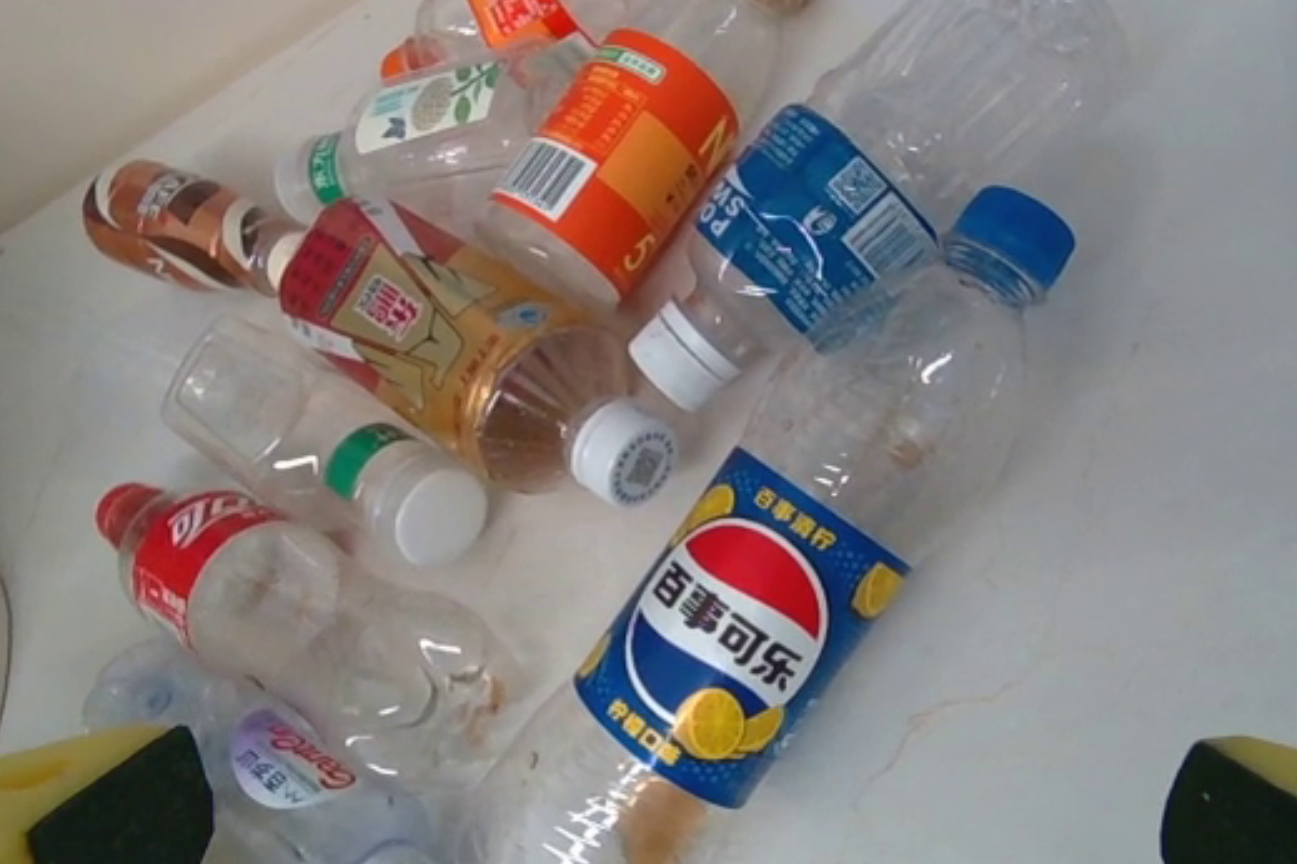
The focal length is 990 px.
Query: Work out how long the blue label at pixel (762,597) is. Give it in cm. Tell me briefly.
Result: Around 7.5 cm long.
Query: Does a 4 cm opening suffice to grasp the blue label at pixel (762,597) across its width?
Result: nope
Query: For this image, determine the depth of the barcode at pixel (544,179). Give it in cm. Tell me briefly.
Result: Maybe 32.3 cm.
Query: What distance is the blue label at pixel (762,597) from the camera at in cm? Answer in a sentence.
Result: It's 23.8 cm away.
